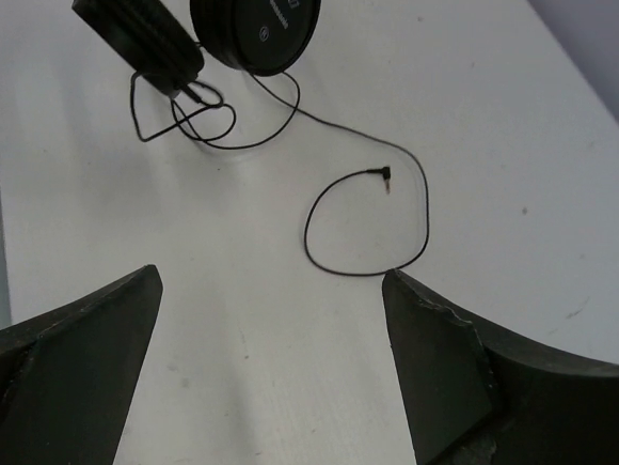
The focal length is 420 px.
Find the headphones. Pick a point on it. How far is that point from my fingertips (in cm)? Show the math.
Where the fingertips would meet: at (270, 279), depth: about 14.9 cm
Headphones: at (253, 17), depth: about 20.9 cm
Forward = object depth - fingertip depth = 20.9 - 14.9 = 6.0 cm
Right of the fingertips: about -1.1 cm
Down from the fingertips: about -12.5 cm
Straight-line distance = sqrt(forward^2 + right^2 + down^2) = sqrt(6.0^2 + (-1.1)^2 + (-12.5)^2) = 13.9 cm
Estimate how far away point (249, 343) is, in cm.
32.6
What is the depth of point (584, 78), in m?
0.570
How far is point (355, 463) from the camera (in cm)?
30.6
